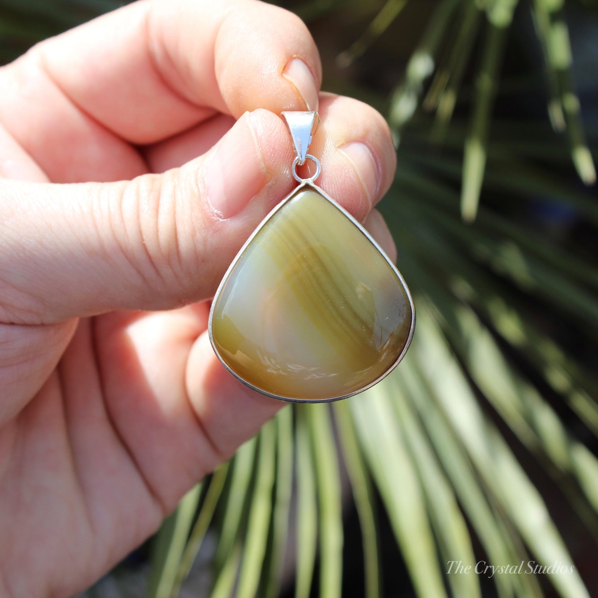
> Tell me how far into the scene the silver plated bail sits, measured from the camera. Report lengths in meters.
Looks like 0.133 m.
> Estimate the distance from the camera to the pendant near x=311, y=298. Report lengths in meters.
It's about 0.135 m away.
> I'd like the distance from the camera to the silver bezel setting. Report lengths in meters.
Roughly 0.133 m.
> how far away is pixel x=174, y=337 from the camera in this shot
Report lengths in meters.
Its depth is about 0.173 m.
